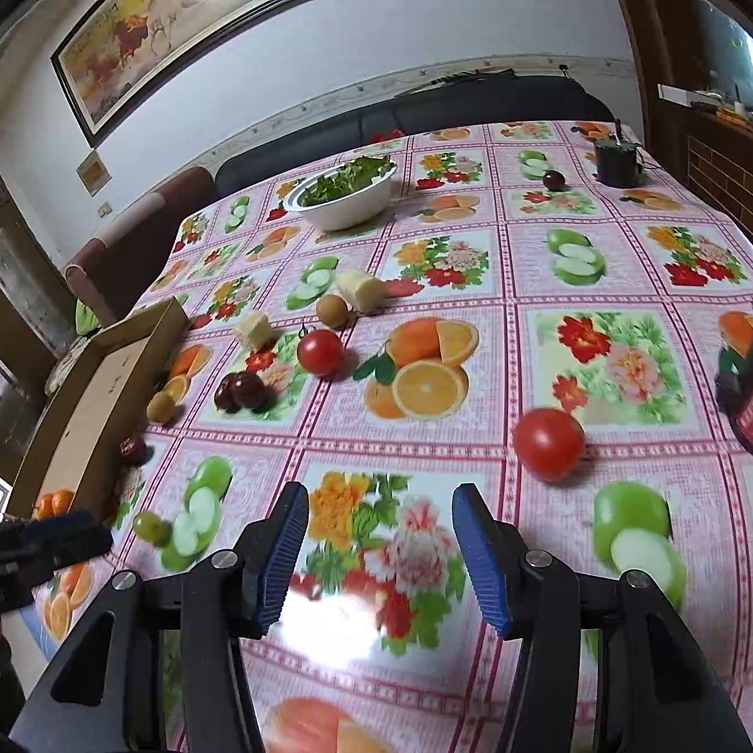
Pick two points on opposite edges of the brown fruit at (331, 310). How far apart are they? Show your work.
True size ~ 2.9 cm
Endpoints: (320, 299), (346, 325)
Size in the image = sqrt((346 - 320)**2 + (325 - 299)**2) = 37 px
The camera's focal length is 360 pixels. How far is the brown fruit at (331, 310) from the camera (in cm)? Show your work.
Depth = focal length * true size / size in the image = 360 * 2.9 / 37 = 28.2 cm
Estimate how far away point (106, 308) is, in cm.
114.3
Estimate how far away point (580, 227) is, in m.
0.269
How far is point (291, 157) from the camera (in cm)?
129.8
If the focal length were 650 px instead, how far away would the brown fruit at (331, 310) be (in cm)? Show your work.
Depth = focal length * true size / size in the image = 650 * 2.9 / 37 = 50.9 cm
